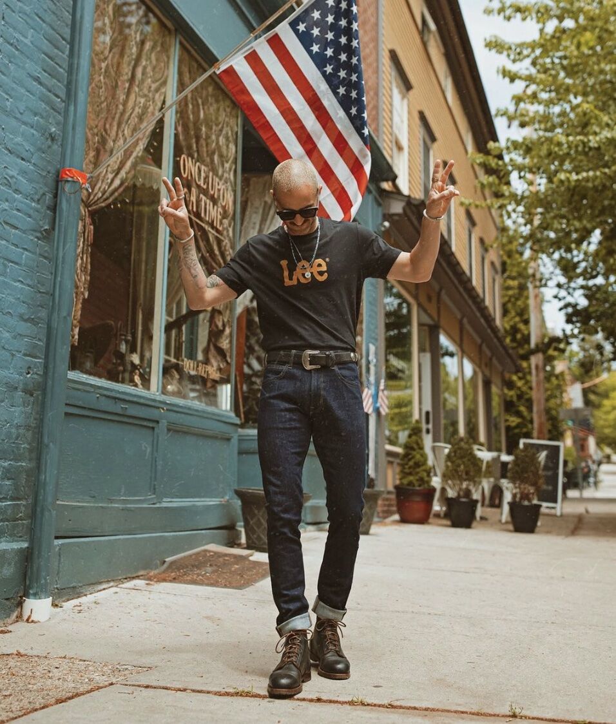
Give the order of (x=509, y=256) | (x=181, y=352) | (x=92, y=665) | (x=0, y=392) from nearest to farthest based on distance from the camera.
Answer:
1. (x=92, y=665)
2. (x=0, y=392)
3. (x=181, y=352)
4. (x=509, y=256)

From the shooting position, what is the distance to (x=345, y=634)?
3.92 meters

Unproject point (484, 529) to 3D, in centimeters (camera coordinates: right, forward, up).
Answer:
(232, 1045, -221)

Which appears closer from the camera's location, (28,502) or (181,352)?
(28,502)

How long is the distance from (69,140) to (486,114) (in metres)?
21.3

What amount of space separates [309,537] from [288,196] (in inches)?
191

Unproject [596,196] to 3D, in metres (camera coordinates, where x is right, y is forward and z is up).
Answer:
(3.99, 10.97, 2.29)

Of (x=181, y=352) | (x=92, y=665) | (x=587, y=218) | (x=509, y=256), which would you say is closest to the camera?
(x=92, y=665)

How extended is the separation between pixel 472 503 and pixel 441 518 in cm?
190

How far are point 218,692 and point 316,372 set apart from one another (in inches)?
49.5

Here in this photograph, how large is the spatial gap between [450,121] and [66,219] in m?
16.4

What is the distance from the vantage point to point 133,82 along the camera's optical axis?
217 inches

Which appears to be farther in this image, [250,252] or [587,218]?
[587,218]

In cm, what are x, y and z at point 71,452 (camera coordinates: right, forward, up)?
(-133, 445, -51)

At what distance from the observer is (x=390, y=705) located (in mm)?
2789

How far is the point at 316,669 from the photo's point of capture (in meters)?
3.22

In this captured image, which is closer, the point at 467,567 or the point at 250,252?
the point at 250,252

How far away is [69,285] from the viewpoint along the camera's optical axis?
4219 millimetres

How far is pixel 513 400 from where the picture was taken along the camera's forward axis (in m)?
30.4

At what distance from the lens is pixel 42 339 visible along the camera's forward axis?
163 inches

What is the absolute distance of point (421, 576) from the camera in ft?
19.1

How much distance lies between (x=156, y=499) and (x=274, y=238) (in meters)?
2.62

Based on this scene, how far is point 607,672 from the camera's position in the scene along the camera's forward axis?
131 inches
